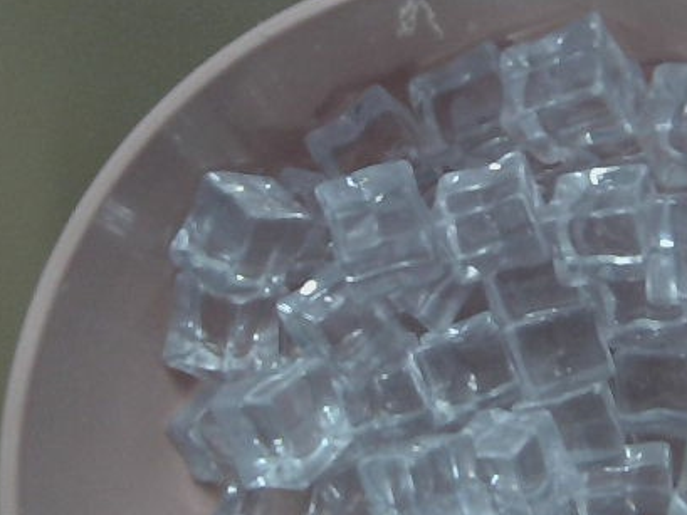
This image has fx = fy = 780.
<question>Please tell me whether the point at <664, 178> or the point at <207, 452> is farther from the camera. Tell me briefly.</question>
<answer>It's the point at <207, 452>.</answer>
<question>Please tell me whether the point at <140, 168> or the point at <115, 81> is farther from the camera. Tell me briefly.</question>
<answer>It's the point at <115, 81>.</answer>
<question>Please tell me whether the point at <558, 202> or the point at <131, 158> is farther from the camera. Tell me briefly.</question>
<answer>It's the point at <558, 202>.</answer>
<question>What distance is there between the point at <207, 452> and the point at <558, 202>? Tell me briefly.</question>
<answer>About 0.106m apart.</answer>
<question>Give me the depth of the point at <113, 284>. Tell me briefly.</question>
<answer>0.172m.</answer>
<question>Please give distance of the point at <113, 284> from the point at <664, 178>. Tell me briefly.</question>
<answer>Looks like 0.124m.</answer>
